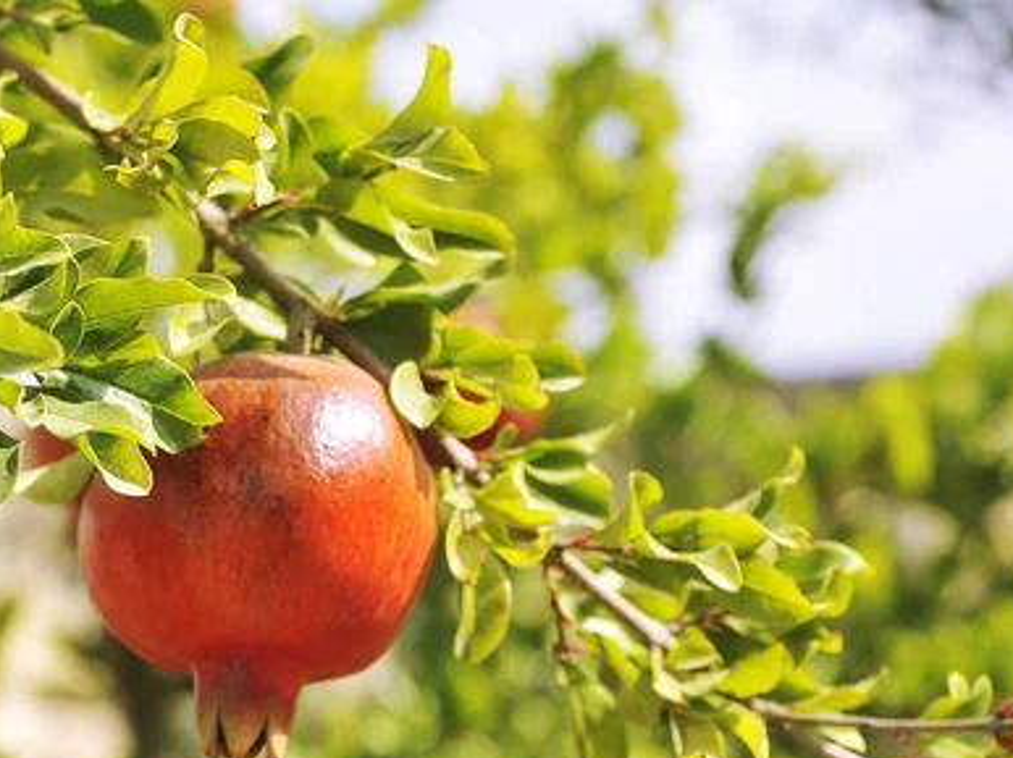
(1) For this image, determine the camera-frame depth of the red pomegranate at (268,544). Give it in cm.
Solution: 57.6 cm
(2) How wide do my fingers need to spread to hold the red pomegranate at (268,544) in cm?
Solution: 7.8 cm
